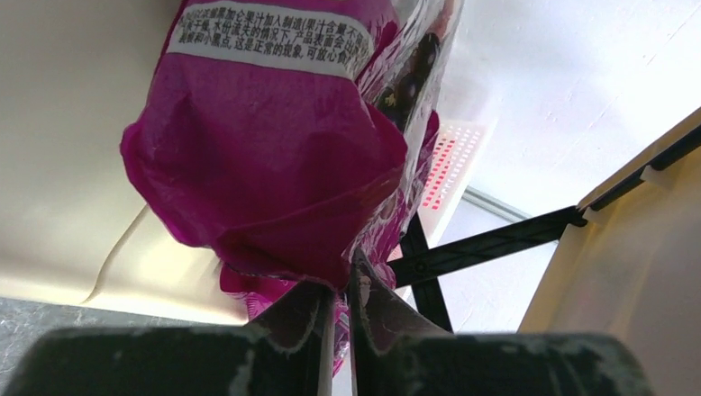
What distance separates the surface at column 587, row 143 from the camera?
(A) 206 centimetres (B) 138 centimetres (C) 93 centimetres (D) 63 centimetres
D
depth of the surface at column 615, row 80
(A) 12 centimetres (B) 6 centimetres (C) 25 centimetres (D) 51 centimetres
D
What's the distance from my viewpoint to the surface at column 245, row 90?
(A) 19 centimetres (B) 9 centimetres
B
What is the depth value of the surface at column 542, row 114?
(A) 31 centimetres (B) 62 centimetres
B
From the camera, how far is the surface at column 51, row 301?
(A) 13 centimetres (B) 21 centimetres
A
Relative to the camera, is the surface at column 97, row 222 farther off than the surface at column 466, row 275?
(A) Yes (B) No
B
In the actual world, the surface at column 466, row 275 is how far from the surface at column 587, row 143?
(A) 39 centimetres (B) 18 centimetres
A
